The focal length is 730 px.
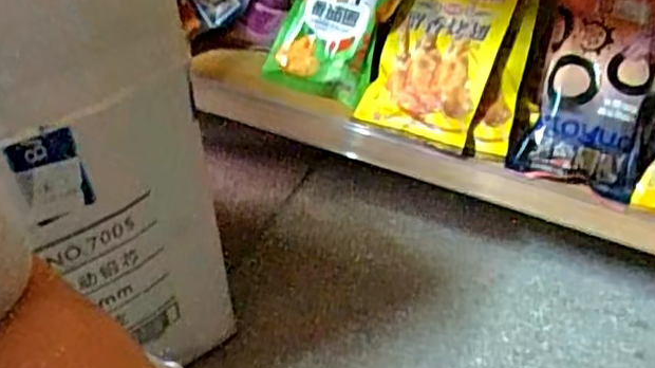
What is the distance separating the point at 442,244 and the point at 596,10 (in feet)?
1.09

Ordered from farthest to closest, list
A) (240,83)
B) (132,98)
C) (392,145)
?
(240,83) > (392,145) > (132,98)

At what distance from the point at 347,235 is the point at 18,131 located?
50.2cm

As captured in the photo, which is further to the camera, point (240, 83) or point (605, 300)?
point (240, 83)

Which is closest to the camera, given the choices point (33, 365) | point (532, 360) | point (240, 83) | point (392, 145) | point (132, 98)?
point (33, 365)

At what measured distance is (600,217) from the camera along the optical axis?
78.1 centimetres

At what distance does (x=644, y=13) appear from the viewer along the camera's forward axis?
2.666ft

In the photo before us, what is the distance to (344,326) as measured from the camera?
83.6 centimetres

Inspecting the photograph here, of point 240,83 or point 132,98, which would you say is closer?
point 132,98

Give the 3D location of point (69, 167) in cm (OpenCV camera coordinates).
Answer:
(-18.9, -1.2, 55.0)

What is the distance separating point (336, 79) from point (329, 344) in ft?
1.04

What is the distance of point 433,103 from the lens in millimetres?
846

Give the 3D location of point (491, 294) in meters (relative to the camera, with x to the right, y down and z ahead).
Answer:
(0.193, 0.129, 0.846)

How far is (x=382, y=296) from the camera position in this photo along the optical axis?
86.5cm

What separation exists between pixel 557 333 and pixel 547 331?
0.01 meters

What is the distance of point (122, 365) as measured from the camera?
0.27 m

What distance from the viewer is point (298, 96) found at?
92.4cm

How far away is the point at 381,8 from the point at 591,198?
328 millimetres

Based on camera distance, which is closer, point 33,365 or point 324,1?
point 33,365

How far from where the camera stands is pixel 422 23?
878 mm

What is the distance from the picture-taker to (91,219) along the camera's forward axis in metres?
0.59

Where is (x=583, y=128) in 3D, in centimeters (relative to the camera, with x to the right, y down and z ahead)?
(28.6, -6.2, 79.7)

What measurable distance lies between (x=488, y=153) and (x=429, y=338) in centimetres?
22.4
